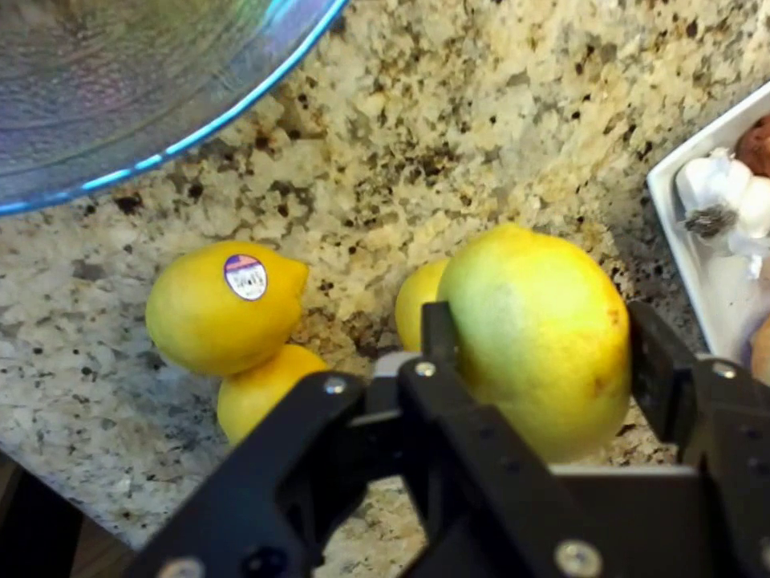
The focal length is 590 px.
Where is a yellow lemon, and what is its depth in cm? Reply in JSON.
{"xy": [537, 362], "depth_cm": 15.1}
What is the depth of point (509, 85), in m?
0.304
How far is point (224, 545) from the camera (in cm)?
7.8
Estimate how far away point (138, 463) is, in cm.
31.2
